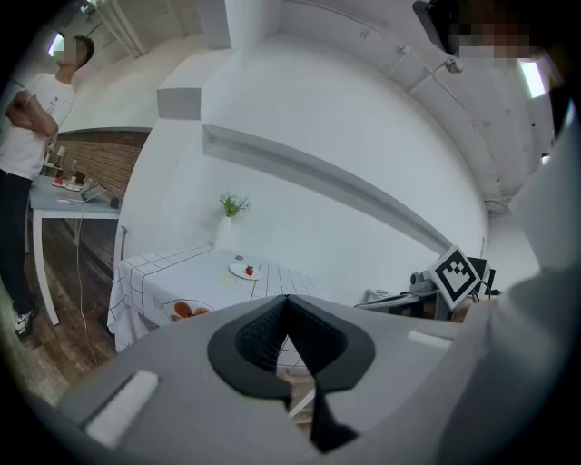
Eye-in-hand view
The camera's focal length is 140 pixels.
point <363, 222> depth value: 100.5 cm
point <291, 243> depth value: 92.9 cm
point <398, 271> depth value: 109.2 cm
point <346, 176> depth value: 87.2 cm
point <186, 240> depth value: 82.1 cm
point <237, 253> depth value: 83.6 cm
